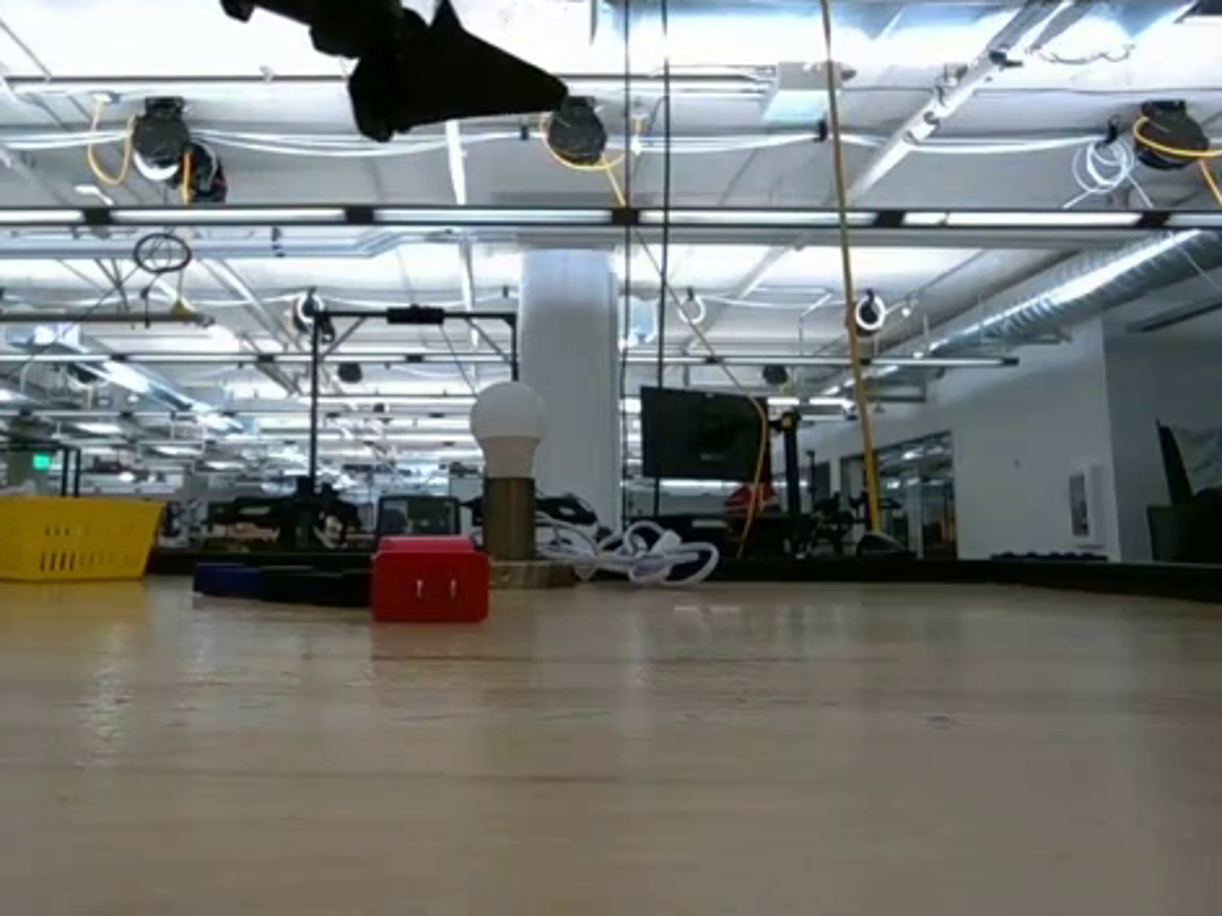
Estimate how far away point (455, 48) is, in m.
0.381
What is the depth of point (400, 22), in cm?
37.1
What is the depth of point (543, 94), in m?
0.373
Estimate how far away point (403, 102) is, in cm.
37.9
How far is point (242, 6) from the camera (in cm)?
34.9
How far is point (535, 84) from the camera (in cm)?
37.3
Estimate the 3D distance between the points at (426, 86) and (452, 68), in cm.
1.4
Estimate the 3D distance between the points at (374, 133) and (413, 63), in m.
0.042
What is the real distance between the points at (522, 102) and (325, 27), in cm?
8.9
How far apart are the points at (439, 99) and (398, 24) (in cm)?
3.5
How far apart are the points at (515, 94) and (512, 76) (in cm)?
0.9
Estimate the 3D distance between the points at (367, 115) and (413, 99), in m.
0.030
